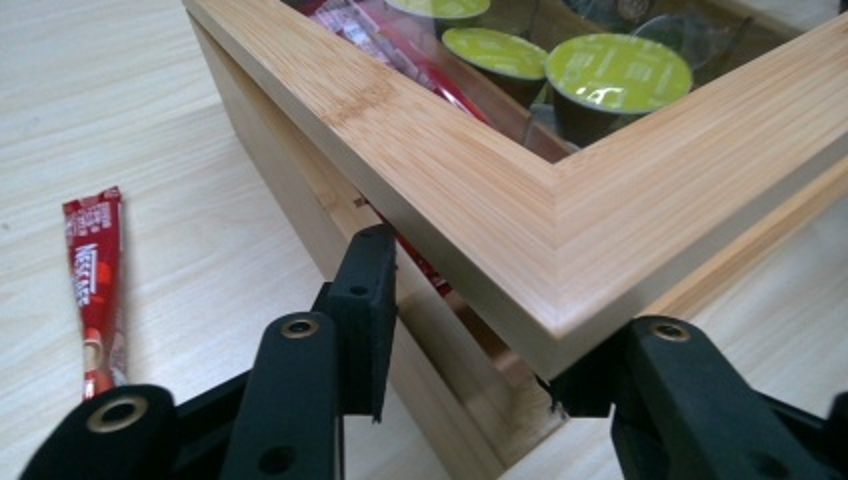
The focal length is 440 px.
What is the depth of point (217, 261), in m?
0.205
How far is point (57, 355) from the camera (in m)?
0.176
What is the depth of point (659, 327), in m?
0.071
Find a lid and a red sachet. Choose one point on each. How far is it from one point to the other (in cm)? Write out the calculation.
Lid: at (619, 75), depth ≈ 16.1 cm
Red sachet: at (93, 213), depth ≈ 20.9 cm
Offset in the image plane ≈ 23.8 cm
Depth offset = 20.9 - 16.1 = 4.8 cm
Straight-line distance = √(offset in the image plane² + depth offset²) = √(23.8² + 4.8²) = 24.3 cm
